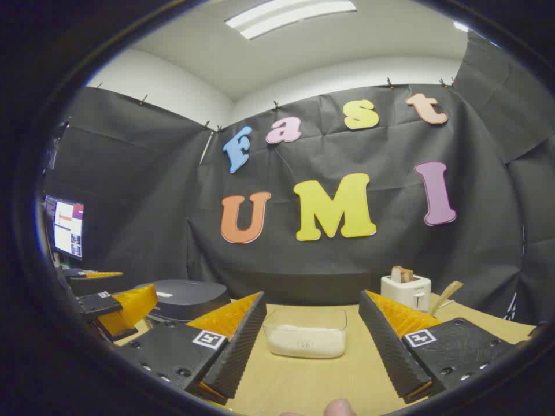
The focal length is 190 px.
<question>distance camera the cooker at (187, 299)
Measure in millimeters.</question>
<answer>314</answer>
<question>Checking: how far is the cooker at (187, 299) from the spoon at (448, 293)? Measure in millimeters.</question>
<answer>562</answer>
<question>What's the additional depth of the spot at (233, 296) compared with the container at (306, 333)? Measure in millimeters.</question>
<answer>612</answer>
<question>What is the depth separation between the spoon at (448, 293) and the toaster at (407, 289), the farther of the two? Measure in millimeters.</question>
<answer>158</answer>
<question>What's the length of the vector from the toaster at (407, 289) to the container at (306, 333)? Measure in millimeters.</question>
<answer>322</answer>
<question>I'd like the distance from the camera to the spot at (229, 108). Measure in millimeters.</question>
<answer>2195</answer>
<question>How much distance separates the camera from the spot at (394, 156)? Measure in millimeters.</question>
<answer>727</answer>
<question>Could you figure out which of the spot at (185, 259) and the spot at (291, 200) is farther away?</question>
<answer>spot at (185, 259)</answer>
